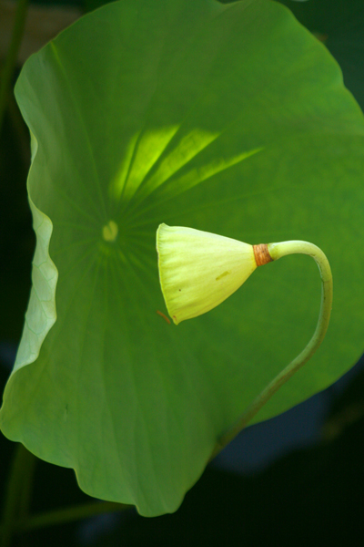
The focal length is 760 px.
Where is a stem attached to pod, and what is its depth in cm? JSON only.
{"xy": [309, 348], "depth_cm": 71.8}
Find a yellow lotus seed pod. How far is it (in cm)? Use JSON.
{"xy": [199, 269], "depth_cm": 64.0}
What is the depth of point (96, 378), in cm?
82.5
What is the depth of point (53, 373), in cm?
78.2
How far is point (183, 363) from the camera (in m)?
0.880
